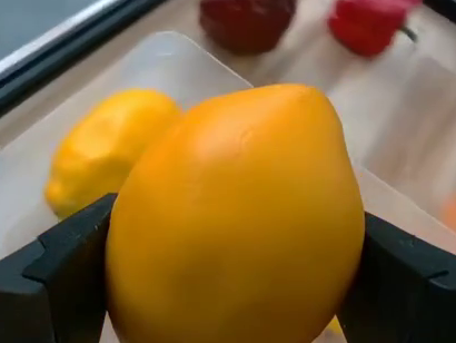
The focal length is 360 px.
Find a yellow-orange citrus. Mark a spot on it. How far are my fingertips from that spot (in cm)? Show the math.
Where the fingertips would meet: at (218, 211), depth ≈ 11.0 cm
Yellow-orange citrus: at (238, 213), depth ≈ 6.7 cm
Ahead = object depth - fingertip depth = 6.7 - 11.0 = -4.3 cm
Right of the fingertips ≈ 0.0 cm
Down from the fingertips ≈ -0.7 cm
Distance = √(ahead² + right² + down²) = √((-4.3)² + 0.0² + (-0.7)²) = 4.4 cm
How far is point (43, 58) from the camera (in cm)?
29.3
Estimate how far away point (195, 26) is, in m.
0.355
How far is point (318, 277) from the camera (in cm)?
6.9
